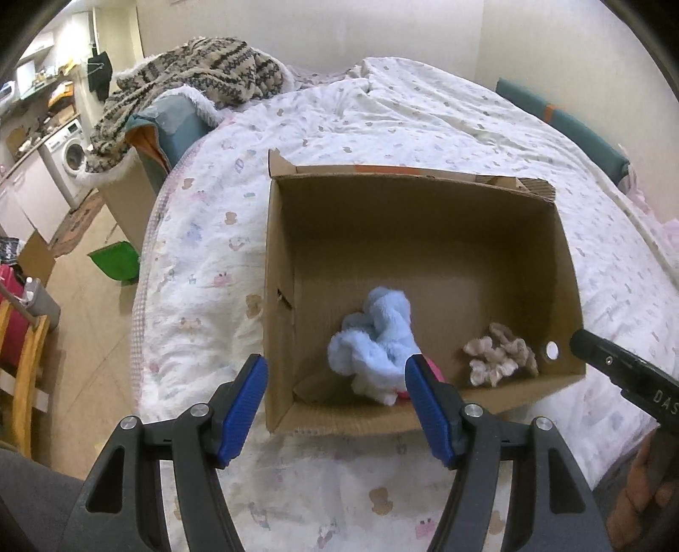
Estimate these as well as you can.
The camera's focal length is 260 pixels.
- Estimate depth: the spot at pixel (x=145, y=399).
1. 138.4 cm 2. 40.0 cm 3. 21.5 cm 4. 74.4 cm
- 3
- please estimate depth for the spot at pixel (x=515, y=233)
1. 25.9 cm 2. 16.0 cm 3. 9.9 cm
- 1
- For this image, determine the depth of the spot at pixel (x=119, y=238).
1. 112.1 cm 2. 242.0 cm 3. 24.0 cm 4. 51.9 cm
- 1
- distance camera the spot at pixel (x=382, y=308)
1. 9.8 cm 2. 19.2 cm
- 2
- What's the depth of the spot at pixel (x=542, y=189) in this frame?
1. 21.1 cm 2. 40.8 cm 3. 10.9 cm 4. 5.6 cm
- 1
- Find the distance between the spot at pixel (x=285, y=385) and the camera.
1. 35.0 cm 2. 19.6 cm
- 2
